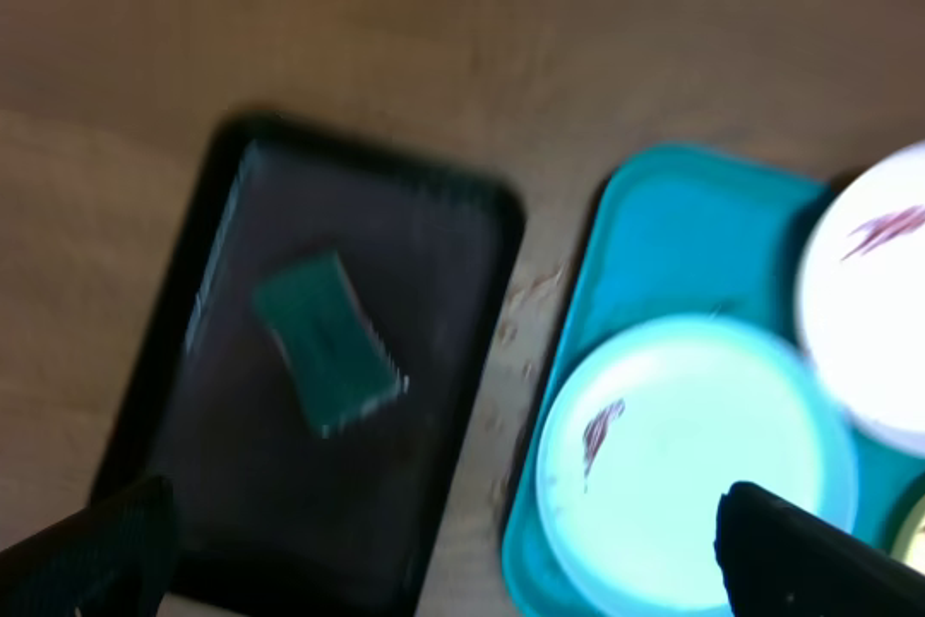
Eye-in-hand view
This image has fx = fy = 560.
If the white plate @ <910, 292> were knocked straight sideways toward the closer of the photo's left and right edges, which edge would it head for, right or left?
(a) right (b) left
a

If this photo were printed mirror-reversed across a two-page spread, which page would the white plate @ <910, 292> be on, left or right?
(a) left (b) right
a

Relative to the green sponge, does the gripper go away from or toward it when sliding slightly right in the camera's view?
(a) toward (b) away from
b

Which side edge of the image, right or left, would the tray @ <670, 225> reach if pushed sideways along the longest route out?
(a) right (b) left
b

